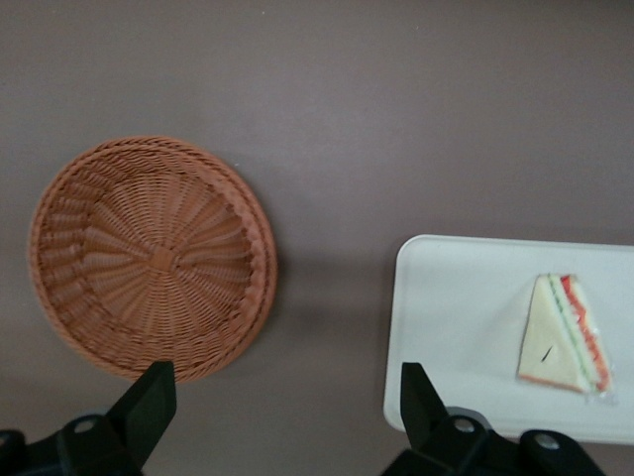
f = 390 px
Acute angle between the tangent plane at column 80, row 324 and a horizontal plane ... 55 degrees
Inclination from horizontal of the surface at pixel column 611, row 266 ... 0 degrees
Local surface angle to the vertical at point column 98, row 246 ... 88 degrees
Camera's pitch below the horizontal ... 83 degrees
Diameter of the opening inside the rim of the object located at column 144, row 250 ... 0.272m
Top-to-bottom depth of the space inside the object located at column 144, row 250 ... 0.045m
